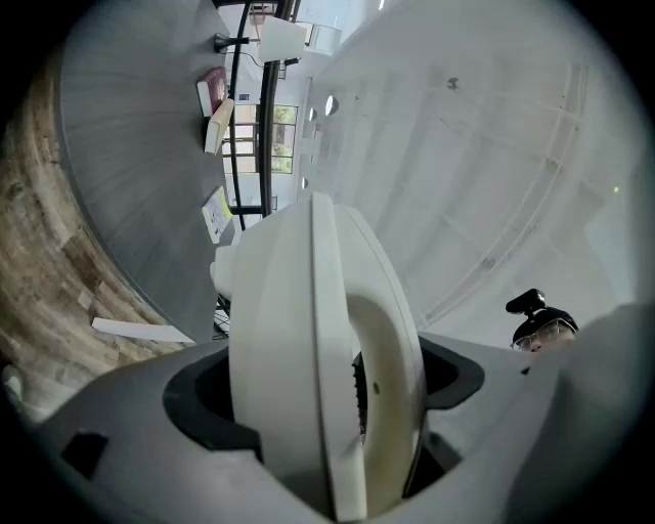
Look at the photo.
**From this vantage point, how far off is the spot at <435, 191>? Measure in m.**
approx. 2.322 m

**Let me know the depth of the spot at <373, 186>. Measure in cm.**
approx. 399.9 cm

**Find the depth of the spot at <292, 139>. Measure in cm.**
approx. 553.4 cm

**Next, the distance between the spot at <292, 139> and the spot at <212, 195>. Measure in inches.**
approx. 275.2 in

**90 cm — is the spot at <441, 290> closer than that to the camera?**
no

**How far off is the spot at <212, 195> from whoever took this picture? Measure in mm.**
approx. 587 mm

